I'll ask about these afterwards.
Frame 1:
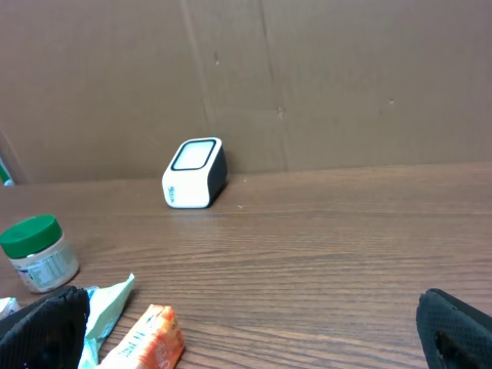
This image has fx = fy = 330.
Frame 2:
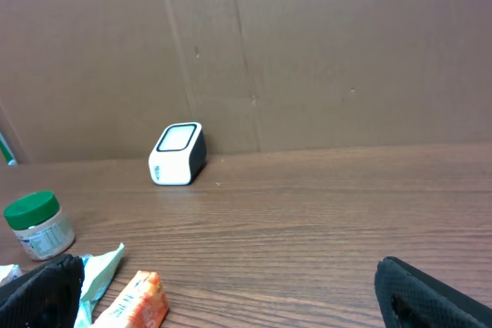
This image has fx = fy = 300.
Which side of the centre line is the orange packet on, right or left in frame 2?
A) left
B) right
A
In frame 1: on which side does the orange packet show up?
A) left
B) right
A
